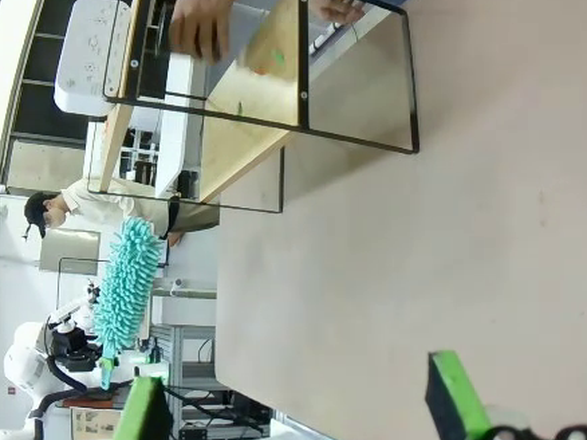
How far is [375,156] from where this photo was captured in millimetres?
641

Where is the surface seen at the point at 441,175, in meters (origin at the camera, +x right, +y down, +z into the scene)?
(0.165, -0.050, 0.516)

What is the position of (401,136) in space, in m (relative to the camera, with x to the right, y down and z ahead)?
(0.136, -0.106, 0.590)

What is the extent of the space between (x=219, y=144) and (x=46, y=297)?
18.820 feet

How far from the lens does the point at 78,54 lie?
44.4 centimetres

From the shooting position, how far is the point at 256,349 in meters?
0.956

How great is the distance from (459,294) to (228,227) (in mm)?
806

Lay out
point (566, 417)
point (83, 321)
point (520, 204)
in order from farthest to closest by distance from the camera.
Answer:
point (83, 321) > point (520, 204) > point (566, 417)

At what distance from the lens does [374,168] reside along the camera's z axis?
0.643 m

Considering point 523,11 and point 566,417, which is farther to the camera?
point 523,11

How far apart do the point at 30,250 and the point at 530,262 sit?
6.194 metres

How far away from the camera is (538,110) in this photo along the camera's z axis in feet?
1.303

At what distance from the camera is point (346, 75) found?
0.731 metres

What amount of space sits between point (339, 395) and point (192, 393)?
2205 millimetres

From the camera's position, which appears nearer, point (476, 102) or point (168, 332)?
point (476, 102)

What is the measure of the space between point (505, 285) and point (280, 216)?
0.545 m

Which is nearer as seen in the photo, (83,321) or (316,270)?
(316,270)

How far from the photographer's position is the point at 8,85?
4.886m

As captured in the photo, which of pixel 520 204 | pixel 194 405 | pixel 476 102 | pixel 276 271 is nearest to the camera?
pixel 520 204

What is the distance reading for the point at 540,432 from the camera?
350mm

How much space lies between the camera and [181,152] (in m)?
2.221

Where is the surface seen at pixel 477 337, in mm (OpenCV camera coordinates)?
(182, 115, 440)

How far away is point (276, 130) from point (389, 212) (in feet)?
0.580
